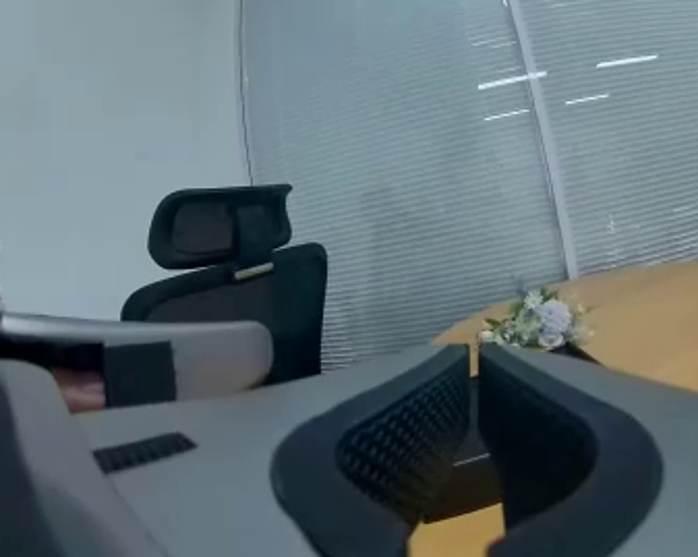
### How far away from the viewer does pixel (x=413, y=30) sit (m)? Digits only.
0.799

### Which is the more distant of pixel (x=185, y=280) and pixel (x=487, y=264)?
pixel (x=487, y=264)

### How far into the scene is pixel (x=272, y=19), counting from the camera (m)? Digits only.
1.015

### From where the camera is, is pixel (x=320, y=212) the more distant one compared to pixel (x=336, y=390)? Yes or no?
yes

